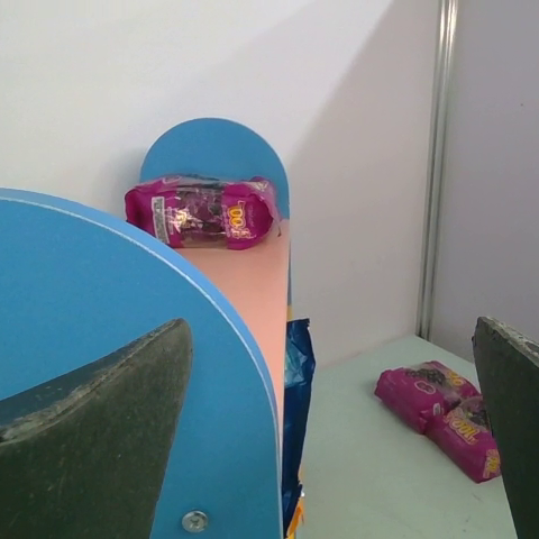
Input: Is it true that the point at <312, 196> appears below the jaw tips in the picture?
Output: No
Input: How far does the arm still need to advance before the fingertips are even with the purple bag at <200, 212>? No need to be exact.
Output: 30 cm
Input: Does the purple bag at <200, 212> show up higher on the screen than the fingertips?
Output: Yes
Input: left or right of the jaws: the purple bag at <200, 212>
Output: Left
